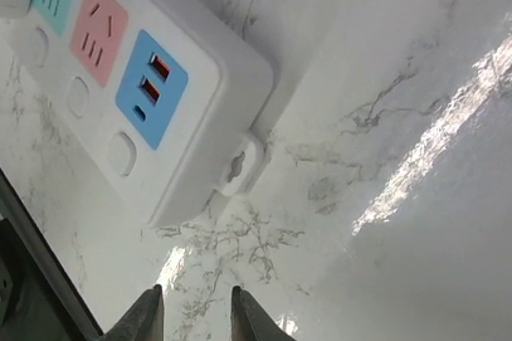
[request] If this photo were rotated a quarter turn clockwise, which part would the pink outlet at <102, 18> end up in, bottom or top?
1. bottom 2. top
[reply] 2
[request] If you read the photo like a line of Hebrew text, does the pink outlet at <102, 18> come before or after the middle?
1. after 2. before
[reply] 1
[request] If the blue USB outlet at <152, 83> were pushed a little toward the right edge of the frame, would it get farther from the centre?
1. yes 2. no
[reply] 2
